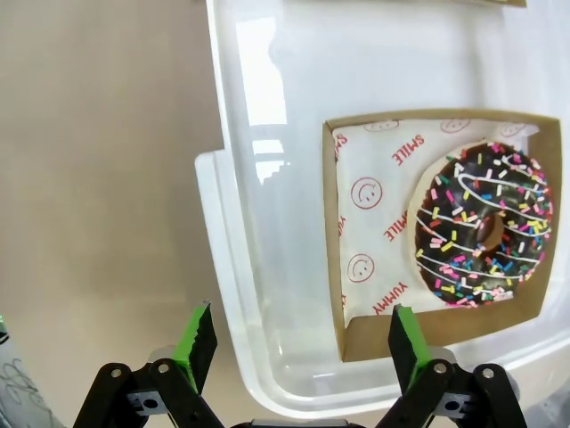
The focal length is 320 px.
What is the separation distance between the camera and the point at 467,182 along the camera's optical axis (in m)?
0.137

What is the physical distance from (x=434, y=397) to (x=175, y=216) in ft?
0.542

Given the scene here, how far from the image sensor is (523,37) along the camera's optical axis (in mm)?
146

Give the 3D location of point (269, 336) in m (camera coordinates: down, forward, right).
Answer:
(0.070, 0.190, -0.010)

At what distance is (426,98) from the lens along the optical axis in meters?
0.162

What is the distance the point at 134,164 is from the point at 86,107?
0.173 feet

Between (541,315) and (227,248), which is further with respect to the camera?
(541,315)

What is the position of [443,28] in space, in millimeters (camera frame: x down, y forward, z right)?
(-113, 150, 92)

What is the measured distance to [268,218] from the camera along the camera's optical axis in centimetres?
17.6

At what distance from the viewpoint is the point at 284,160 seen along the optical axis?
0.168 meters

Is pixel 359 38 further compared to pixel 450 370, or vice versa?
pixel 359 38

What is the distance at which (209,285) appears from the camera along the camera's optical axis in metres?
0.200

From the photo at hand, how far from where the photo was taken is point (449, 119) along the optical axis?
0.149 m

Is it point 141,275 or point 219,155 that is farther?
point 141,275

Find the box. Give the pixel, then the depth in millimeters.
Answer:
(356,339), 182 millimeters

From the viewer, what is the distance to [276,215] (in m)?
0.176

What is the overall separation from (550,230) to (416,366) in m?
0.132

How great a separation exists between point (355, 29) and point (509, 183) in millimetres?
114
